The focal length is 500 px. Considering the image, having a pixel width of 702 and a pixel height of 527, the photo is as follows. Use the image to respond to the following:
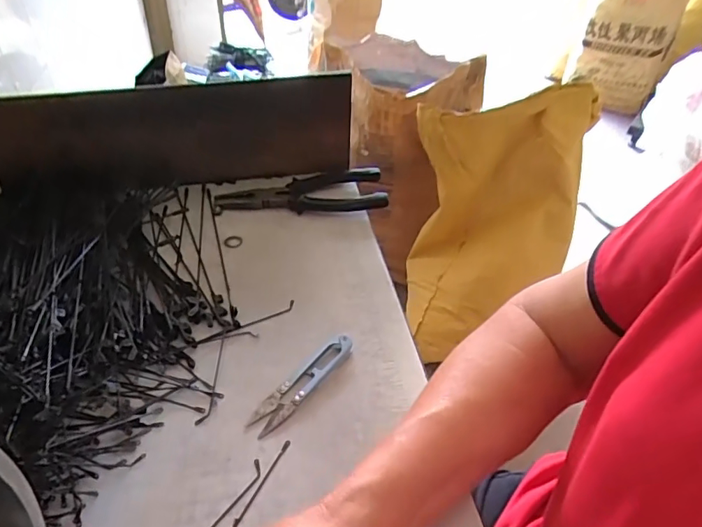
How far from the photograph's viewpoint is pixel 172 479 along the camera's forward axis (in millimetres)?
317

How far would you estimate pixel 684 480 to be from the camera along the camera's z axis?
215mm

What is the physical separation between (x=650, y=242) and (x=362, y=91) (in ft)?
2.99

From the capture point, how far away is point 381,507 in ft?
0.80

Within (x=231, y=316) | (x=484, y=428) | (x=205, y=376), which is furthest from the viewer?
(x=231, y=316)

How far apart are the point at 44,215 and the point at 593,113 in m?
0.99

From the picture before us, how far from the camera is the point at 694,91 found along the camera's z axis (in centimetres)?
164.4

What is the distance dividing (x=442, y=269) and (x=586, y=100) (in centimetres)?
49.2

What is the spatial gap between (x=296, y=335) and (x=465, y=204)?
0.80 metres

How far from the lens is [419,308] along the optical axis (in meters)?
1.26

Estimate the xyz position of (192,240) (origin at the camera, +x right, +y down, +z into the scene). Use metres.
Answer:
(-0.156, -0.022, 0.482)

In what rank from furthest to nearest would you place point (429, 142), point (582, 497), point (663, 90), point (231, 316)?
point (663, 90)
point (429, 142)
point (231, 316)
point (582, 497)

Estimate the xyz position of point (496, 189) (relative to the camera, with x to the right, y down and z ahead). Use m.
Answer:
(0.301, -0.154, 1.071)

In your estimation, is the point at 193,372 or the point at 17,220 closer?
the point at 193,372

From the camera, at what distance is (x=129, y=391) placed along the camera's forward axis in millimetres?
356

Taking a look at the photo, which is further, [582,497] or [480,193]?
[480,193]

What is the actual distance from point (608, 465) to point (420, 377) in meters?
0.16

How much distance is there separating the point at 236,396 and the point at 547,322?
8.72 inches

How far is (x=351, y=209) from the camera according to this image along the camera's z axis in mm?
524

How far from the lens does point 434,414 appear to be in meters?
0.29

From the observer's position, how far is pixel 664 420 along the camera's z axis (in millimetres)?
225

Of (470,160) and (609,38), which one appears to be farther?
(609,38)

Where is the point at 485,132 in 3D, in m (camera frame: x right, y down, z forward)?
(0.256, -0.250, 0.980)
